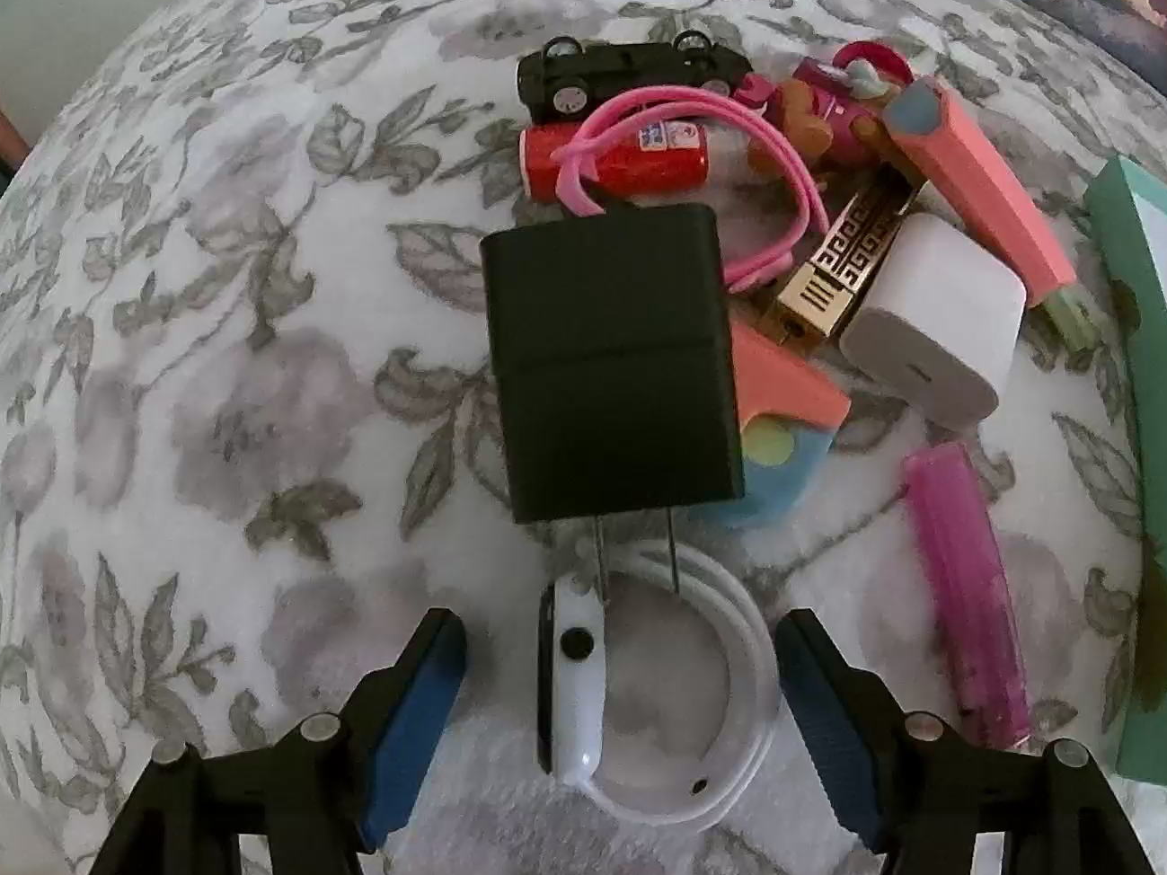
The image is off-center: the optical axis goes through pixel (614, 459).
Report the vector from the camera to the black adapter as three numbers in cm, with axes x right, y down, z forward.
(-0.1, -2.1, 8.6)
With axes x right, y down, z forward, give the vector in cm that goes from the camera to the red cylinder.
(1.4, -8.9, 13.6)
